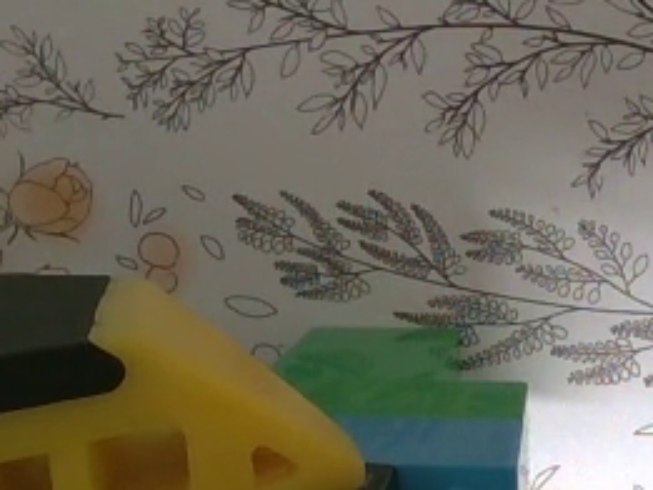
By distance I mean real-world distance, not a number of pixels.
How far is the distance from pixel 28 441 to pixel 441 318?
0.387 ft

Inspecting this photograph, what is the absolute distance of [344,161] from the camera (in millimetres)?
206

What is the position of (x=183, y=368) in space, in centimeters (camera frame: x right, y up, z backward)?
(-1.5, -1.3, -10.6)

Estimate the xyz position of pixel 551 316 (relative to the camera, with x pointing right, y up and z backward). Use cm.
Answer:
(4.7, -1.5, -20.0)

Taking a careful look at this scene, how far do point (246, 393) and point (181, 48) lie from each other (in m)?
0.116

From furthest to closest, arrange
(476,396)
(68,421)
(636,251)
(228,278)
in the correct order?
(228,278) > (636,251) > (476,396) > (68,421)

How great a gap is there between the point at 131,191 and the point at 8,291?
98 millimetres

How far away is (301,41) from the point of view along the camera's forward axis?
0.669 ft

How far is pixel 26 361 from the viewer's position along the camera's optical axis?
0.097 meters

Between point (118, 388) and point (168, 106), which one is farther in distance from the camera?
point (168, 106)

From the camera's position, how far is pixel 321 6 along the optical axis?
20.2 centimetres

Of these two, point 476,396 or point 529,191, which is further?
point 529,191

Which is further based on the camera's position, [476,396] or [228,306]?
[228,306]

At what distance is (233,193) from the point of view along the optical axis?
0.696 ft

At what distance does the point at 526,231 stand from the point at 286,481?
9.9 centimetres

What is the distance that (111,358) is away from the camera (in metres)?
0.101

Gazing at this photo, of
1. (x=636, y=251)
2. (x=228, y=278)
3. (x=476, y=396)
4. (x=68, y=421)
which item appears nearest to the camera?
(x=68, y=421)

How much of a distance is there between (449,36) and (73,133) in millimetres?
83

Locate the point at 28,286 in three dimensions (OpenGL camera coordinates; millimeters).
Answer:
(-35, -5, -123)

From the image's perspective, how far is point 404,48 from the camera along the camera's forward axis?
19.9cm

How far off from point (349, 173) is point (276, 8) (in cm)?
3.7

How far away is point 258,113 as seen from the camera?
0.684ft

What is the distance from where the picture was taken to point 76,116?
21.8 cm
